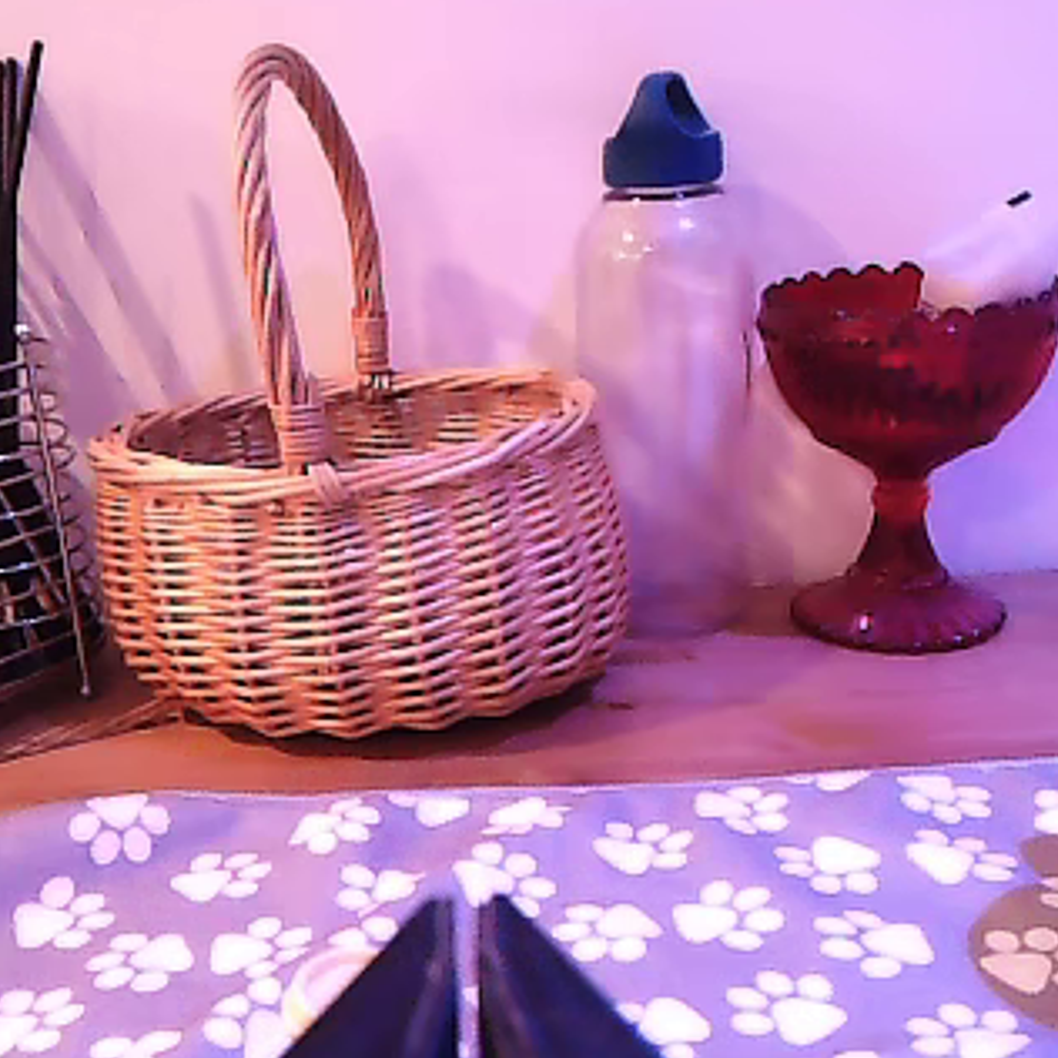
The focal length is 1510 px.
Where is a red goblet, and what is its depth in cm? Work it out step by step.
Pixel: (895, 380)
Opposite edges: (912, 266), (912, 651)
Apparent size = 651 − 266 = 385 px
True size ≈ 16.3 cm
Distance from the camera = focal length × true size ÷ apparent size = 1510 × 16.3 ÷ 385 = 63.9 cm
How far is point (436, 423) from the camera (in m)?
0.697
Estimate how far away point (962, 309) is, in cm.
58.9
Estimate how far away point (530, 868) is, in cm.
49.9
